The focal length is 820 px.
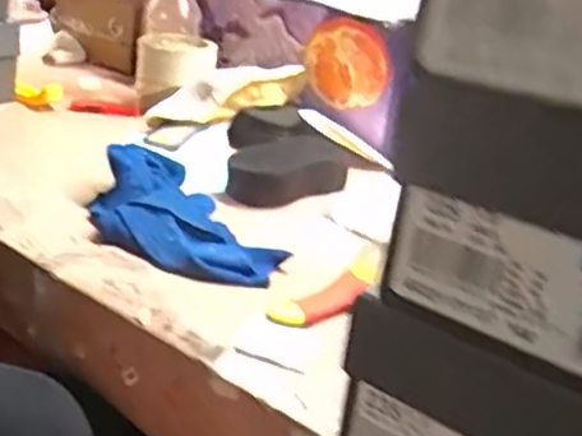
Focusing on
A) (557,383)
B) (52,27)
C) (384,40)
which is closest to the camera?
(557,383)

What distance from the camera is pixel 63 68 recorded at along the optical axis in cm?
108.0

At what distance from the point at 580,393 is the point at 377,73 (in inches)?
22.32

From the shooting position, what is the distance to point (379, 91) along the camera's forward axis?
83.9cm

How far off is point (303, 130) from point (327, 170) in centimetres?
12.7

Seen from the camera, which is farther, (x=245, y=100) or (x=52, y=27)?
(x=52, y=27)

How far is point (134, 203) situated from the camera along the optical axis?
592mm

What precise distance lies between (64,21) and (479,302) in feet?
3.097

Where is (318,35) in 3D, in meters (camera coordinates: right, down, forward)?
(0.027, -0.189, 0.861)

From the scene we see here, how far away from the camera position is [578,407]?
1.008 ft

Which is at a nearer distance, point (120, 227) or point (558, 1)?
point (558, 1)

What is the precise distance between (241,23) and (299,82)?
0.327 feet

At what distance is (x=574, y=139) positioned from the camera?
1.004 feet

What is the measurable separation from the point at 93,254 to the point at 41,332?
65mm

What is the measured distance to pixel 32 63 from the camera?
1111mm

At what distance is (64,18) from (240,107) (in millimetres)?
418

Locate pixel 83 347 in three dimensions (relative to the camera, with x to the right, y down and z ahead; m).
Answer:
(-0.134, 0.084, 0.519)

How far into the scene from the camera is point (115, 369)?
504mm

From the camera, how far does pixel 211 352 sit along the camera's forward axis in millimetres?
464

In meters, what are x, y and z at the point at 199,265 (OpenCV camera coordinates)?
(-0.062, 0.032, 0.550)

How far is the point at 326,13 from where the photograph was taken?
0.848 meters

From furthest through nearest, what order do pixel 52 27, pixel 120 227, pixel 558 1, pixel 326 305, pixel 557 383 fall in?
1. pixel 52 27
2. pixel 120 227
3. pixel 326 305
4. pixel 557 383
5. pixel 558 1

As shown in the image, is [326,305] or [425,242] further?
[326,305]
